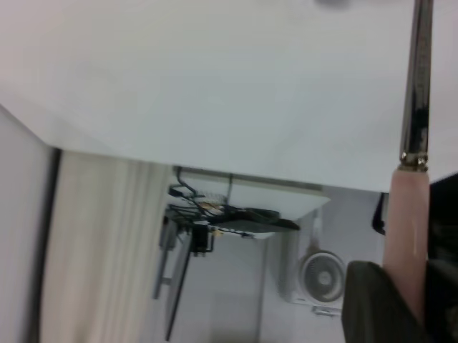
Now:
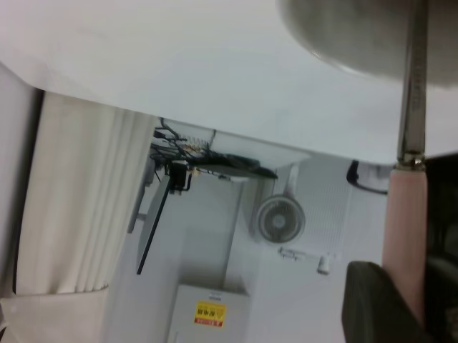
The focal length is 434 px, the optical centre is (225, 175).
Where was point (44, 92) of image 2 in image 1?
[60, 152]
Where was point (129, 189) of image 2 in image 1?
[148, 242]
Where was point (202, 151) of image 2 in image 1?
[221, 207]
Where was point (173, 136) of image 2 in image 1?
[191, 193]
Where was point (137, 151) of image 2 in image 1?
[153, 204]
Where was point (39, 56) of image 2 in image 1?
[52, 111]
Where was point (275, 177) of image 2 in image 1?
[298, 228]
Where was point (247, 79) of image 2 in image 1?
[249, 107]
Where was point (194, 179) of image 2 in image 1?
[217, 239]
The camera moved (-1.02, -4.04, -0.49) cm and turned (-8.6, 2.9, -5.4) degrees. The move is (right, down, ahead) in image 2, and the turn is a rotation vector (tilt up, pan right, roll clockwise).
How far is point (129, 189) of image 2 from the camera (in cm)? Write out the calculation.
In image 1: (148, 242)
Lens distortion: small
With the camera's turn undone = (148, 242) rotated by (8.6, -2.9, 5.4) degrees = (123, 168)
Shift in y = 168 − 189 = -21 px
Pixels from centre = 168 − 175 = -7 px
Depth = (focal length × move down − pixels from centre × move ahead) / shift = (434 × (-4.04) − (-7) × (-0.49)) / (-21) = (-1753.36 − 3.43) / (-21) = -1756.79 / (-21) = 83.7 cm
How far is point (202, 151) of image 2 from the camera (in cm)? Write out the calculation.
In image 1: (221, 207)
Lens distortion: small
With the camera's turn undone = (221, 207) rotated by (8.6, -2.9, 5.4) degrees = (199, 140)
Shift in y = 140 − 151 = -11 px
Pixels from centre = 140 − 175 = -35 px
Depth = (focal length × move down − pixels from centre × move ahead) / shift = (434 × (-4.04) − (-35) × (-0.49)) / (-11) = (-1753.36 − 17.15) / (-11) = -1770.51 / (-11) = 161.0 cm
